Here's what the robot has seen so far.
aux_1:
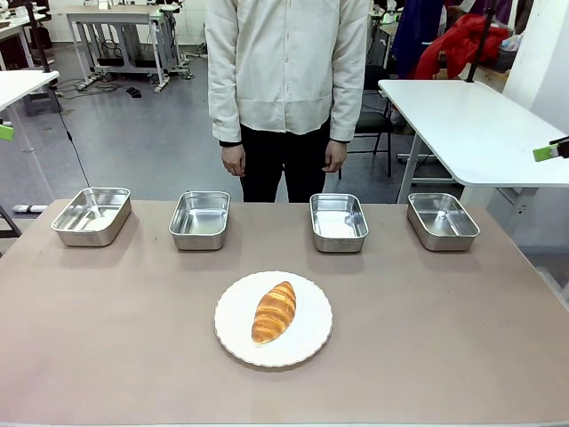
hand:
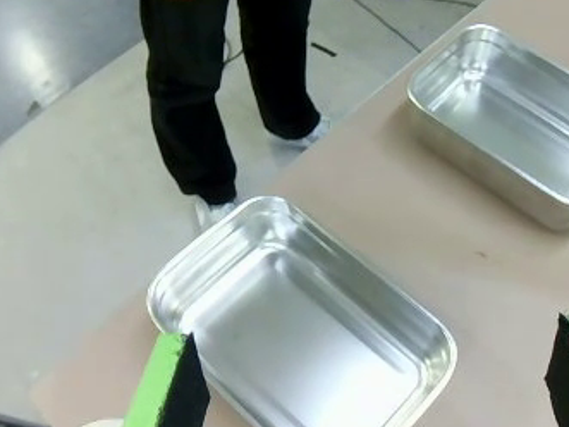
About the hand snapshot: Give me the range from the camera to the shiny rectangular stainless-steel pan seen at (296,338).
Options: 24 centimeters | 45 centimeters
45 centimeters
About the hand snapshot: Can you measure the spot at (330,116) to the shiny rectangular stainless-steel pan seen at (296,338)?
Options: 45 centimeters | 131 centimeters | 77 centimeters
131 centimeters
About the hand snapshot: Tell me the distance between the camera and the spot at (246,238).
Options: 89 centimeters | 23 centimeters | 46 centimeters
46 centimeters
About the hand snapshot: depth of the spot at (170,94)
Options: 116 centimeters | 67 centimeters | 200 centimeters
116 centimeters
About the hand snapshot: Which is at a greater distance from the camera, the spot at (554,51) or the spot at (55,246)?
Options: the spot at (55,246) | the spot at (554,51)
the spot at (55,246)
